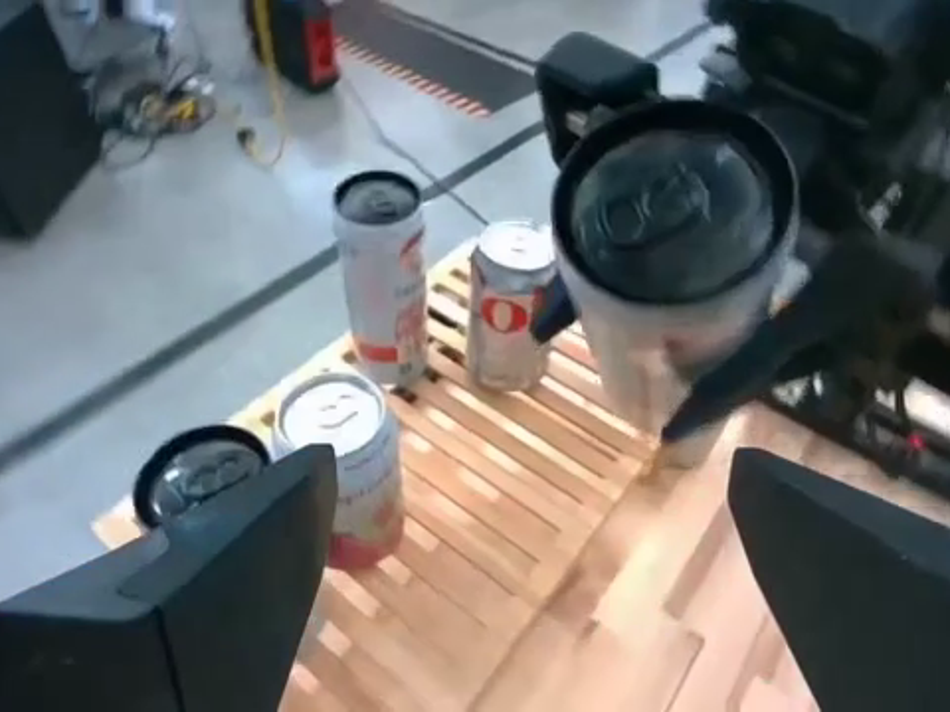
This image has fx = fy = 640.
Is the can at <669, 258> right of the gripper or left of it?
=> right
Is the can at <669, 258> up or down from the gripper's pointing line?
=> up
